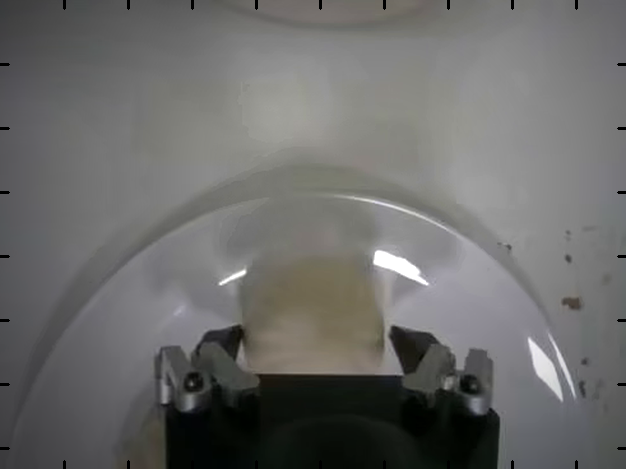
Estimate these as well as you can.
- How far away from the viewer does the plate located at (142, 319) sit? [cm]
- about 22.2 centimeters
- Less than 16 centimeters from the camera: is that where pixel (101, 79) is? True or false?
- false
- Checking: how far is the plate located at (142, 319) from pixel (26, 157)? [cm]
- about 11.3 centimeters
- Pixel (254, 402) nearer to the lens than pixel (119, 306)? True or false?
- true
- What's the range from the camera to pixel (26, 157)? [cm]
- about 22.8 centimeters
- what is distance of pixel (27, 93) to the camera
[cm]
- about 23.1 centimeters
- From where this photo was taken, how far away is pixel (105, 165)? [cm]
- about 23.5 centimeters
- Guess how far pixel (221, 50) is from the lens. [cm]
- about 25.2 centimeters
